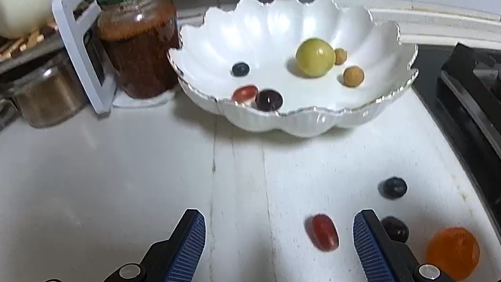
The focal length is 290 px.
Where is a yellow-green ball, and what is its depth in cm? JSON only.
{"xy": [315, 55], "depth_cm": 33.4}
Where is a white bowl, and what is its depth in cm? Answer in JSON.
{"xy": [257, 34], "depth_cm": 41.1}
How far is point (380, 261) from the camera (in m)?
0.08
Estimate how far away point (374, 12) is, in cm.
44.8
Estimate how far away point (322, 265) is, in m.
0.21
